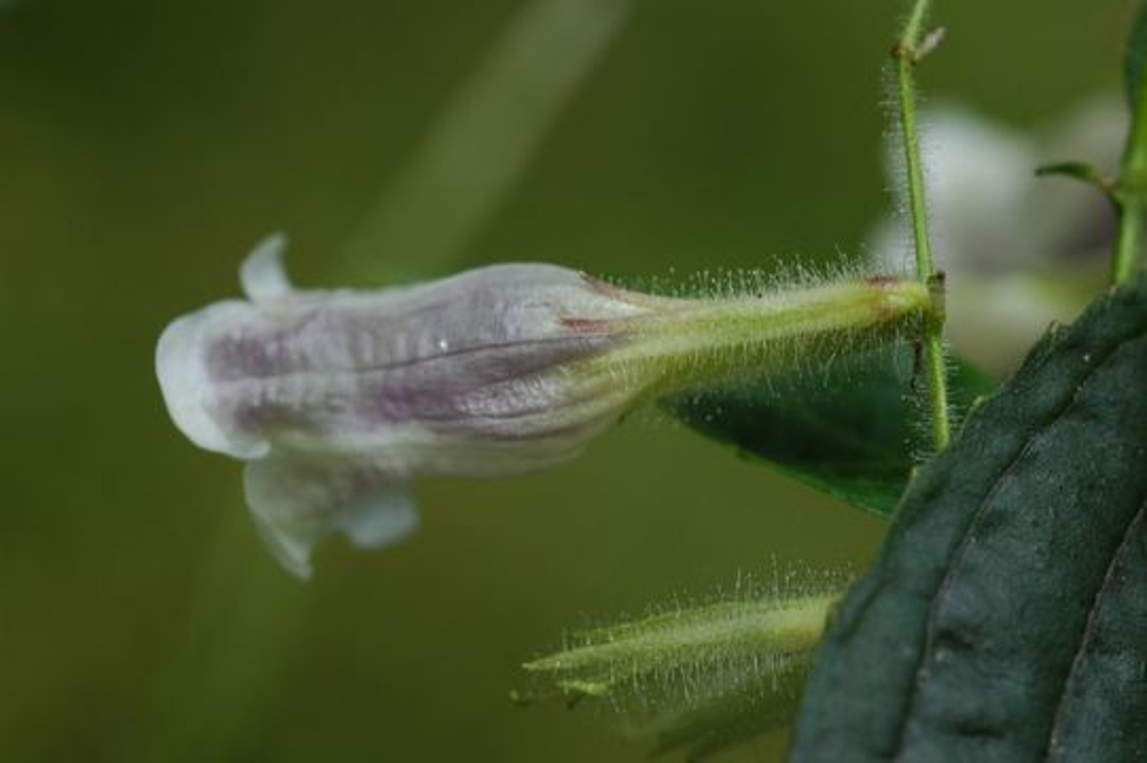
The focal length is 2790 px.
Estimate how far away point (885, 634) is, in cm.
9.6
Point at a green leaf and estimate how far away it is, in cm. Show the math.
Location: (832, 424)
Edge pixels: (671, 412), (993, 386)
Apparent size = sqrt((993 - 671)**2 + (412 - 386)**2) = 323 px
Real size ~ 1.4 cm
Distance = focal length * real size / apparent size = 2790 * 1.4 / 323 = 12.1 cm
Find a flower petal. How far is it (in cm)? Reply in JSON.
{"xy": [325, 505], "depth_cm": 11.8}
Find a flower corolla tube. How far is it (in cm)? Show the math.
Location: (456, 378)
Edge pixels: (177, 422), (927, 302)
Apparent size = sqrt((927 - 177)**2 + (422 - 302)**2) = 760 px
Real size ~ 3.1 cm
Distance = focal length * real size / apparent size = 2790 * 3.1 / 760 = 11.4 cm
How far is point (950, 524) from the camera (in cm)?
9.8
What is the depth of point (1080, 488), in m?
0.100
